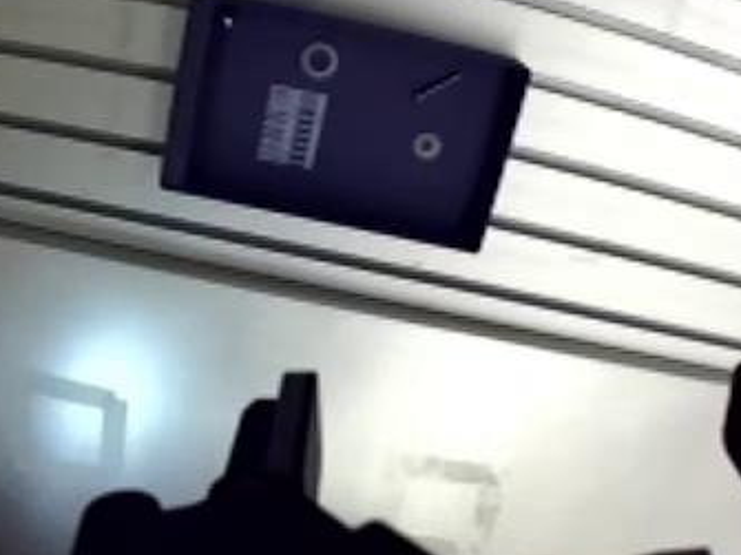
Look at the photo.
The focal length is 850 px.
Toward the dark tray located at (x=374, y=197), the slim bolt must move in the image in this vertical direction: down.
The position of the striped white label located at (x=293, y=131), relative to the dark tray located at (x=374, y=197) in the camera's left/right, up/down and forward/back directions, is 5.2 centimetres left, 4.1 centimetres up and 2.0 centimetres back.
Horizontal move in the image needed to bring the striped white label to the slim bolt: right.
